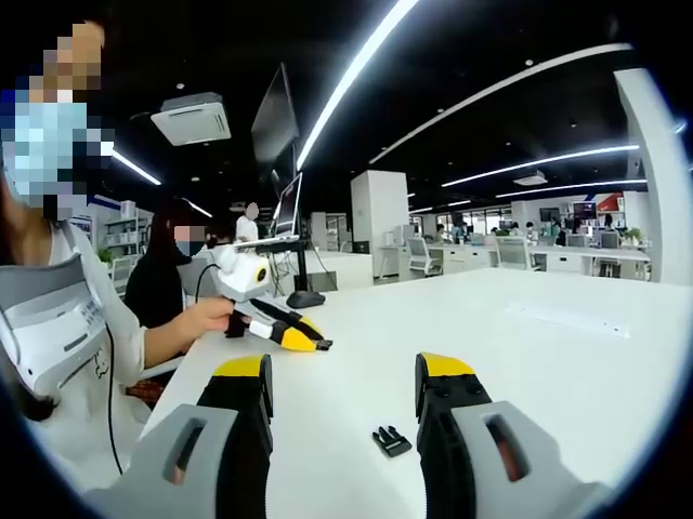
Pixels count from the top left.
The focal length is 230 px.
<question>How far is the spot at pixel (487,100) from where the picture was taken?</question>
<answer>7.1 ft.</answer>
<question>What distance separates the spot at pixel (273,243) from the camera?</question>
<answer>2.7 ft.</answer>
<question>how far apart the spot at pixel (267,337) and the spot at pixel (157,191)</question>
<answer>18.2 ft.</answer>
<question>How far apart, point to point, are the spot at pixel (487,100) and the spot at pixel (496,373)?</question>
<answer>11.9 ft.</answer>
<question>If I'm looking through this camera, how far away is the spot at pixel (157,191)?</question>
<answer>12.0 ft.</answer>
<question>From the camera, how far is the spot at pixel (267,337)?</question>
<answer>1.1 ft.</answer>
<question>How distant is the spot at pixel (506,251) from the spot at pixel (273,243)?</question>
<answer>7.8 ft.</answer>
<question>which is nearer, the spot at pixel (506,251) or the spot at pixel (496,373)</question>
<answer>The spot at pixel (496,373).</answer>
